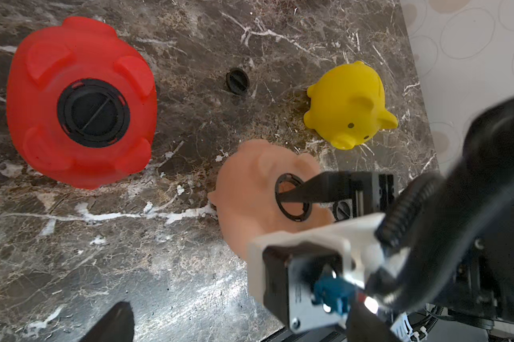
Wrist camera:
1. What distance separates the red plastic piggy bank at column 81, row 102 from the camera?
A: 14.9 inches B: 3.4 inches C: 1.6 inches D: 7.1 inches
D
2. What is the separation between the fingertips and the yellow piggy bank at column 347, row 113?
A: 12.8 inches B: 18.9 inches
A
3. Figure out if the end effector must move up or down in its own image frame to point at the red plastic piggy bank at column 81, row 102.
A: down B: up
B
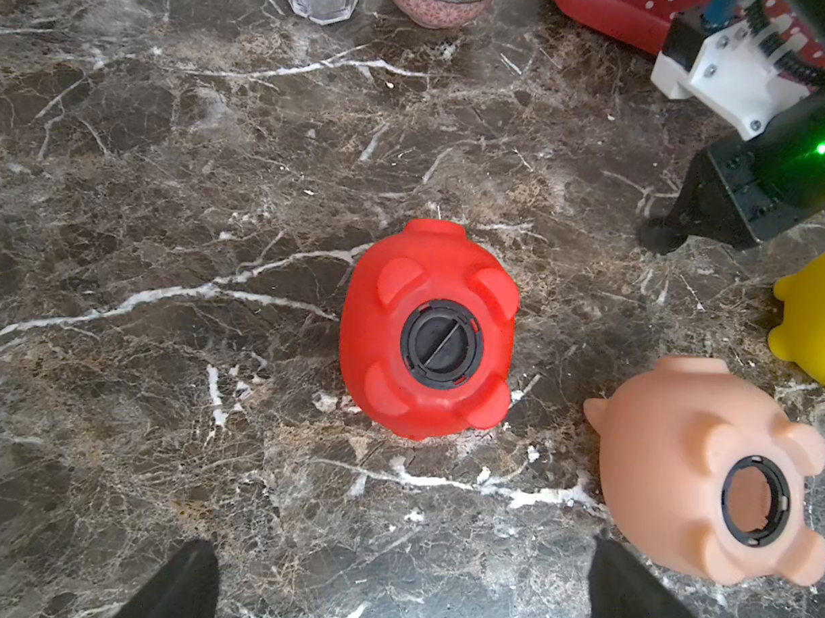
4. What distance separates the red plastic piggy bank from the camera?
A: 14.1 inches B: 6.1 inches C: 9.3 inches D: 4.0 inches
C
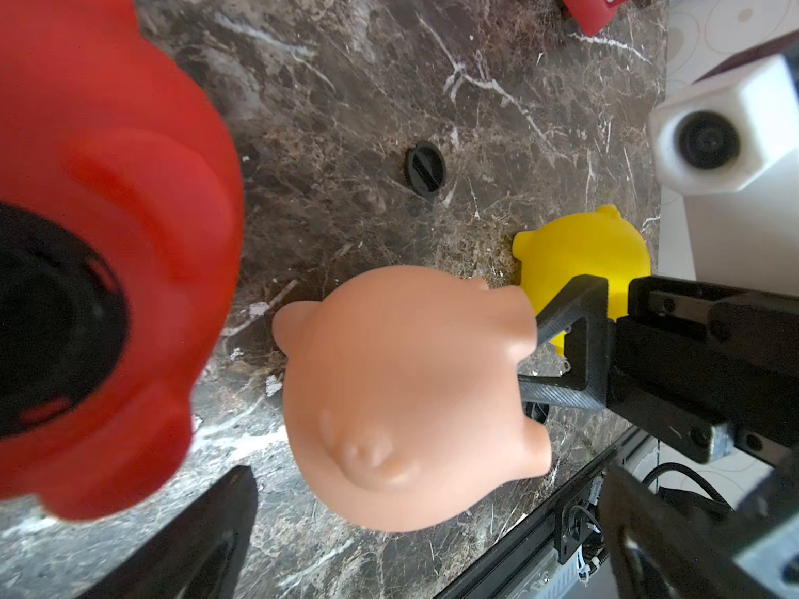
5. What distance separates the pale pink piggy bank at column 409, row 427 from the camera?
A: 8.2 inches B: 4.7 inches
B
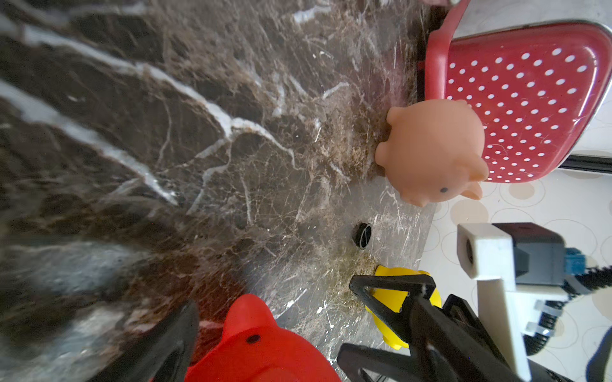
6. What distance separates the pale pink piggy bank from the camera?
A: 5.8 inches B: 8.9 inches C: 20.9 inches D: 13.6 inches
B
